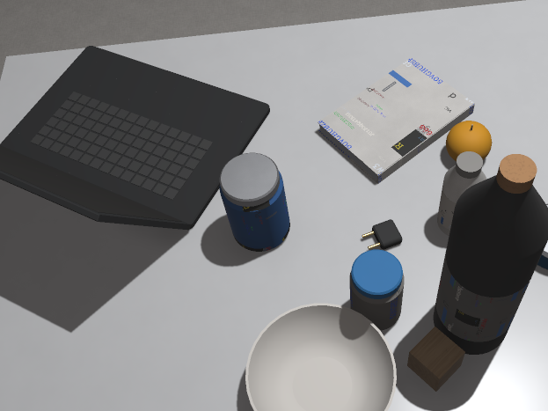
Which is at a greater distance from the camera, the jar at <255, 201> or the book at <395, 119>?
I think the book.

Find the distance between the laptop at <118, 142> and the camera. No need to be exact.
Somewhere near 1027 mm.

does point <110, 84> sit further than 600 mm away from the lens
Return a boolean.
true

depth check: point <333, 135> vs the bottle at <491, 256>, which is farther
Point <333, 135> is more distant.

Depth of point <184, 99> from the viewer? No need to be exact.
Depth: 1061 mm.

Work out whether point <417, 351> or point <203, 250> is the more distant one.
That would be point <203, 250>.

